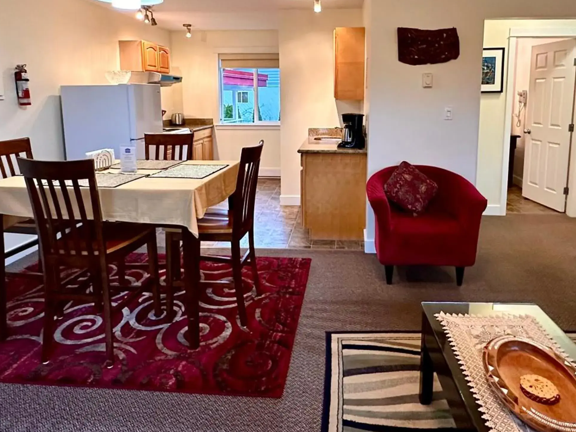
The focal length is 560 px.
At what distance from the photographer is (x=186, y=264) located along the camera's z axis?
8.99ft

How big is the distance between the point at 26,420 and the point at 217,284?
1.27 metres

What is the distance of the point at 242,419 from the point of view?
7.25 ft

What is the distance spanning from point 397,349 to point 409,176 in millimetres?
1732

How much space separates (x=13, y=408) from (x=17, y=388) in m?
0.18

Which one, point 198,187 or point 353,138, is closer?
point 198,187

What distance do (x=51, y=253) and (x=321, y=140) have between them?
172 inches

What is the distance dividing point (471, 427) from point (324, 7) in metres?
5.60

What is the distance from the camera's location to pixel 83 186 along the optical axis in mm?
2745

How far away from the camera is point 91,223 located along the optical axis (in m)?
2.58

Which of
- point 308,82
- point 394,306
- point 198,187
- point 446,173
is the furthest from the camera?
point 308,82

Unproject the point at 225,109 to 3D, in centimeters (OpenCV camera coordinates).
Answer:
(-104, -177, 922)

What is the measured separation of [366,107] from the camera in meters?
5.08

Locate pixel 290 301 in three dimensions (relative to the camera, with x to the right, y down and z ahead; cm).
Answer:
(1, 54, 351)

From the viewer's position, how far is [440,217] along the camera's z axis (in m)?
4.02

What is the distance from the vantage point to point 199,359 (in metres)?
2.71

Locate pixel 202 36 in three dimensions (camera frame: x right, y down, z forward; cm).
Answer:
(-135, -282, 875)

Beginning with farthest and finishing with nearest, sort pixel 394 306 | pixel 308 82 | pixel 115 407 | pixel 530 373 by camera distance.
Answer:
pixel 308 82
pixel 394 306
pixel 115 407
pixel 530 373

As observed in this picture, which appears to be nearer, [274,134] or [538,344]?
[538,344]

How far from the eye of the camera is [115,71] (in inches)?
223

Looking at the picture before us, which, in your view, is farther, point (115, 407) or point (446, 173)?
point (446, 173)

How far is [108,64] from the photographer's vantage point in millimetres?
6054

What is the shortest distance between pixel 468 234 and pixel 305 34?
375cm
